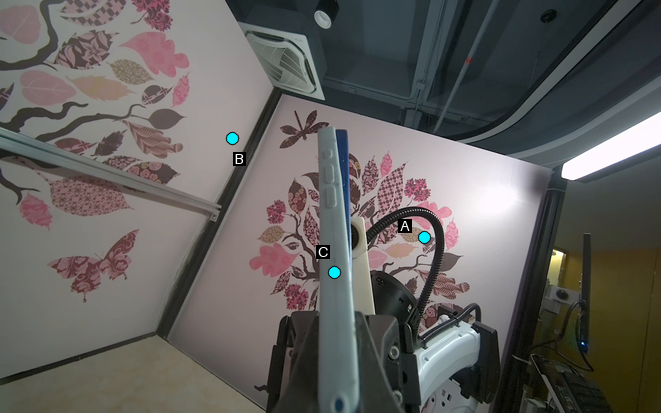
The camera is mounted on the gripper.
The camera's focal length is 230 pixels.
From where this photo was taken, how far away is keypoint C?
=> around 7.0 centimetres
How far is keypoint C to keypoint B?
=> around 89.8 centimetres
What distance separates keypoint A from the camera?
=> around 75.1 centimetres
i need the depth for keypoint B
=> around 85.5 centimetres
